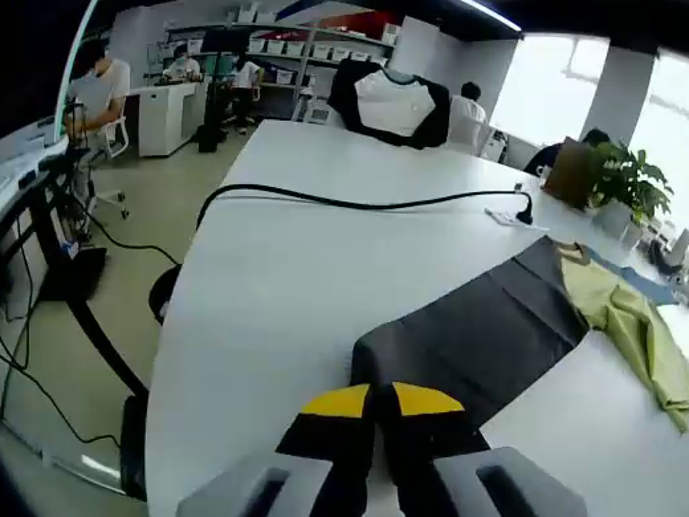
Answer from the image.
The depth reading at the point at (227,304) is 19.7 cm.
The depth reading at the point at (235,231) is 27.4 cm.
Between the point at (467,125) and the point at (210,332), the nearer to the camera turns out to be the point at (210,332).
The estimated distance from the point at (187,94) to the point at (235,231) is 349.1 cm.
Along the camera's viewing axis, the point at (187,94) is 254.0 cm out.
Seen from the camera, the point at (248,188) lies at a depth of 35.1 cm.
